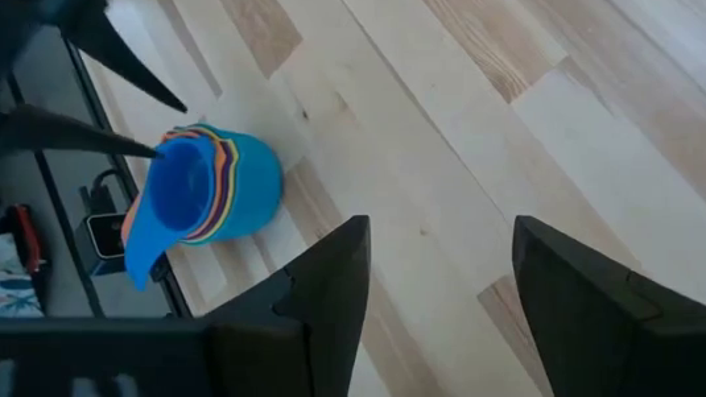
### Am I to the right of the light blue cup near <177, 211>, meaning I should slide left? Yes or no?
Yes

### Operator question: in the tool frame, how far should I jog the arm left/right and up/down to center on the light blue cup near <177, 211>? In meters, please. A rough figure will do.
0.17m to the left, 0.08m down

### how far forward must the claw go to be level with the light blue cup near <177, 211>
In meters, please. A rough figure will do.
Around 0.17m

